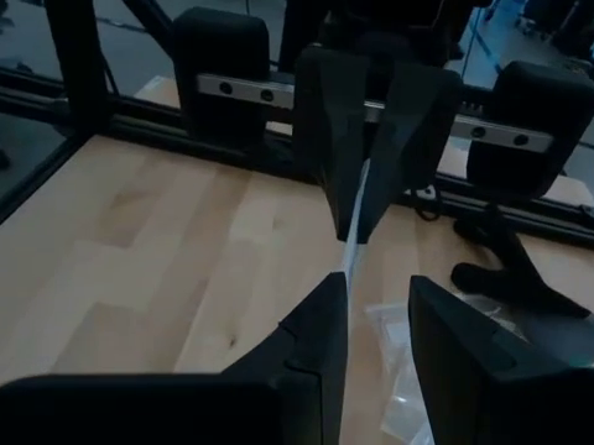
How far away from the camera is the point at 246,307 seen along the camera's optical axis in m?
0.380

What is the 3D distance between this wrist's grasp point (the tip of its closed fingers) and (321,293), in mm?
23

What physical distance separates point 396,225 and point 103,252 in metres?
0.324

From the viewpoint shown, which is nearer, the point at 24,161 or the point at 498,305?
the point at 498,305

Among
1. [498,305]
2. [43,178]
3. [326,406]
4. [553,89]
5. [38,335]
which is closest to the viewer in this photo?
[326,406]

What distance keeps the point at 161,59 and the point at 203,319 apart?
227.0 centimetres

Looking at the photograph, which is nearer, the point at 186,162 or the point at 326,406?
the point at 326,406

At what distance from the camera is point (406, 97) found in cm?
16.0

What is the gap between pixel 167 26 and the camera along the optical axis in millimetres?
430

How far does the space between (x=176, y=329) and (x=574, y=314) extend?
0.370 m

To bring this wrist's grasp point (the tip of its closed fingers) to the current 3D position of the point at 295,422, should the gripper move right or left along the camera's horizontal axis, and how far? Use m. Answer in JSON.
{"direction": "left", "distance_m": 0.021}

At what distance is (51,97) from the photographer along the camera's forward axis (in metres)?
0.559

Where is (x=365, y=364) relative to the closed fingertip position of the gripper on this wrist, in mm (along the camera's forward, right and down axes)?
(247, 41, 108)

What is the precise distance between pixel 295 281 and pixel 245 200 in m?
0.127

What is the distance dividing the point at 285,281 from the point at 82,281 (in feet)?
0.597

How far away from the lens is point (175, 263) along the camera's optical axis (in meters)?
0.403

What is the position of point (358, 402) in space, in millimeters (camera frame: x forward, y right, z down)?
(329, 51, 149)

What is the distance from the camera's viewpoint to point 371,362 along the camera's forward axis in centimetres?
35.6

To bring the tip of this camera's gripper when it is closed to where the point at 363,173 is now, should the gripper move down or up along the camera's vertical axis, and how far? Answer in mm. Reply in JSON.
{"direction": "up", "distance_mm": 37}

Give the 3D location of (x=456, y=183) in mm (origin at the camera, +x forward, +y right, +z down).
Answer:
(549, 224, -55)

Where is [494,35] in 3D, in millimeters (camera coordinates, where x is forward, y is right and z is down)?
(3996, 2051, -1951)

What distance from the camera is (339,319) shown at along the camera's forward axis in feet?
0.264

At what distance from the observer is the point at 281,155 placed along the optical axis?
20.13 inches

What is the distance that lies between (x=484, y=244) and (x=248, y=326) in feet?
1.008

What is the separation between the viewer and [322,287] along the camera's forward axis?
0.096 m

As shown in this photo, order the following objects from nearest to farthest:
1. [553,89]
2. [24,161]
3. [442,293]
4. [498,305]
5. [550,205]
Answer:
[442,293]
[553,89]
[498,305]
[24,161]
[550,205]

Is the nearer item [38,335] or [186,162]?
[38,335]
